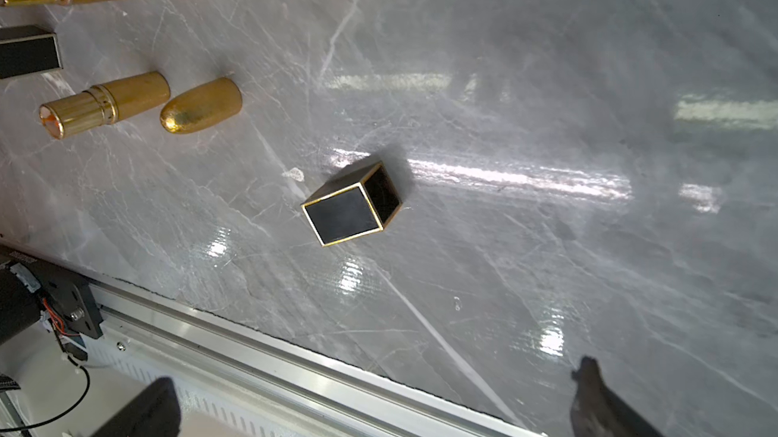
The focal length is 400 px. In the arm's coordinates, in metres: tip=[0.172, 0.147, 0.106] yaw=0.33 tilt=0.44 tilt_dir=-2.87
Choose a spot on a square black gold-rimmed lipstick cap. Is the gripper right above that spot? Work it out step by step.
Square black gold-rimmed lipstick cap: pixel (350, 210)
Spot straight below the gripper: (474, 204)
Offset right in the picture ≈ -0.049 m
Offset up in the picture ≈ -0.004 m
Picture right, in the arm's axes = (cos(yaw), sin(yaw)) = (cos(0.33), sin(0.33)) = (0.946, 0.324)
Picture up, in the arm's axes = (-sin(yaw), cos(yaw)) = (-0.324, 0.946)
Move = offset right × picture right + offset up × picture up = -0.049 × (0.946, 0.324) + (-0.004) × (-0.324, 0.946) = (-0.045, -0.020) m
Goal = tip + move = (0.172, 0.147) + (-0.045, -0.020) = (0.127, 0.127) m
Distance to move = √((-0.045)² + (-0.020)²) = 0.049 m
Lined up (within 0.02 m)? 0.049 ≥ 0.02, so no
